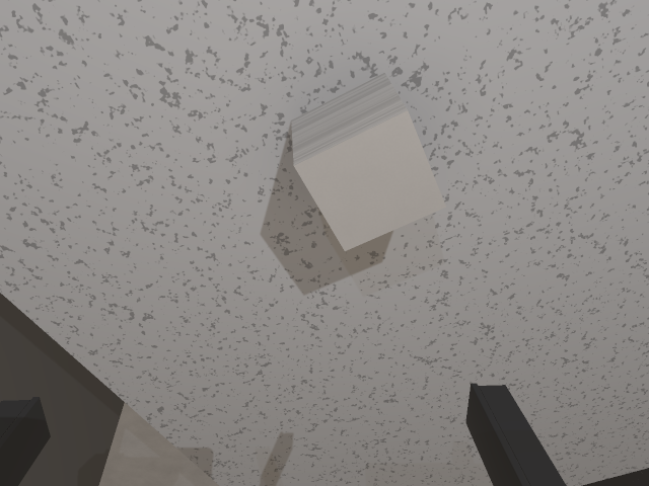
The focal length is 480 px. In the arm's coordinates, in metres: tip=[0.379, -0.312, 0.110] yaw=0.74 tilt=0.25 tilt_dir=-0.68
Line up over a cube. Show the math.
Cube: at (364, 163)
Spot straight below the gripper: (269, 156)
Error right in the picture ≈ 0.037 m
Error up in the picture ≈ 0.017 m
Picture right, in the arm's axes = (cos(yaw), sin(yaw)) = (cos(0.74), sin(0.74)) = (0.738, 0.674)
Picture up, in the arm's axes = (-sin(yaw), cos(yaw)) = (-0.674, 0.738)
Move = error right × picture right + error up × picture up = 0.037 × (0.738, 0.674) + 0.017 × (-0.674, 0.738) = (0.016, 0.037) m
Target = tip + move = (0.379, -0.312) + (0.016, 0.037) = (0.395, -0.275) m
Distance to move = √(0.016² + 0.037²) = 0.040 m
Lined up before the move (within 0.02 m)? 0.040 ≥ 0.02, so no
